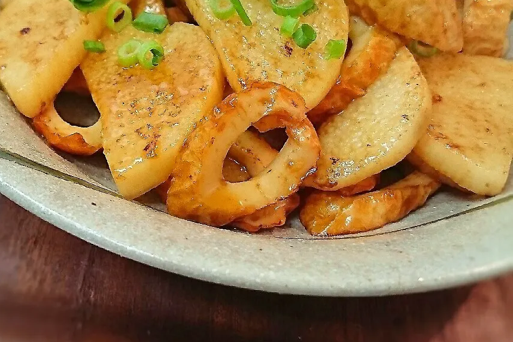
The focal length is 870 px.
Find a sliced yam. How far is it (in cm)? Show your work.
Position in the image: (152, 102)
Edges: (118, 190), (182, 24)
Apparent size = √((182 − 118)² + (190 − 24)²) = 178 px
Physical size ≈ 4.0 cm
Distance = focal length × physical size ÷ apparent size = 870 × 4.0 ÷ 178 = 19.6 cm
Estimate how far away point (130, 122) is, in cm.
19.3
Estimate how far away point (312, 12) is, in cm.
20.5
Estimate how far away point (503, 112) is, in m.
0.202
